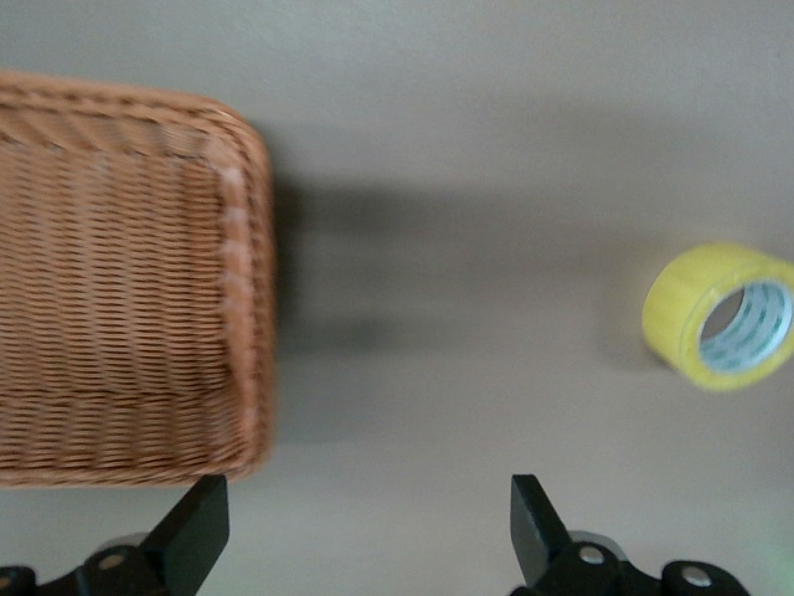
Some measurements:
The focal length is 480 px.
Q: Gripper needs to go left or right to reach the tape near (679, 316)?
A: Hmm, right.
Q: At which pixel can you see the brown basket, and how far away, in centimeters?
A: (125, 286), 32 cm
